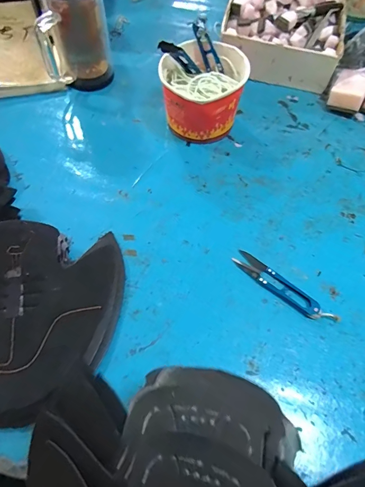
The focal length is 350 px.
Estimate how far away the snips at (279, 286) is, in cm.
38.0
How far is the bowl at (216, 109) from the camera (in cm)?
47.9
